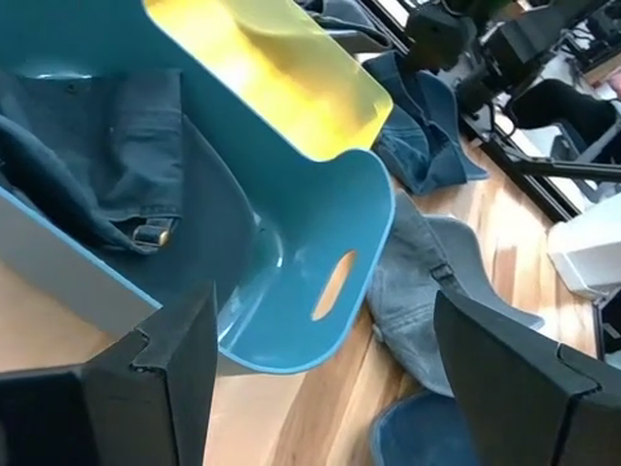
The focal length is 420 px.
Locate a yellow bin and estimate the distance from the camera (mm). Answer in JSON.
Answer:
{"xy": [276, 65], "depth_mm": 483}

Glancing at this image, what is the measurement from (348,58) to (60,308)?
369 mm

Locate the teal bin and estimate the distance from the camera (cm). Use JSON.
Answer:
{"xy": [289, 247], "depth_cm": 35.3}

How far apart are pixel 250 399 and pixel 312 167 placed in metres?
0.177

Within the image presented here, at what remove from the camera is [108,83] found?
1.032ft

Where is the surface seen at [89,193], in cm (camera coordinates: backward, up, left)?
(-27.0, 2.5, 14.1)

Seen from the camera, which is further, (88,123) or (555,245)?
(555,245)

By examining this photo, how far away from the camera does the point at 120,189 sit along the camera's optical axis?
27.9cm

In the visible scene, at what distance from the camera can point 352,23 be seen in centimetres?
54.3

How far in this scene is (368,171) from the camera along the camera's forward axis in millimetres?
303

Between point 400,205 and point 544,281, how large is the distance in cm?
33.9

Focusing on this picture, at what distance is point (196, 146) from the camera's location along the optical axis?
31.7 cm

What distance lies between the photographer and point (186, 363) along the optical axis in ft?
0.244

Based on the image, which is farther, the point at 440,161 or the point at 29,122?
the point at 440,161

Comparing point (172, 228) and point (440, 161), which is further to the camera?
point (440, 161)

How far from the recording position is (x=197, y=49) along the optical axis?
16.76 inches

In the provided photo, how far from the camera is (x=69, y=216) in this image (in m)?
0.222

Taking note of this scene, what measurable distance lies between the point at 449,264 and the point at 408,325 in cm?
14.1

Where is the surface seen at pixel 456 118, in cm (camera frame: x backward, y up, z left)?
(-62.8, 17.3, -22.0)
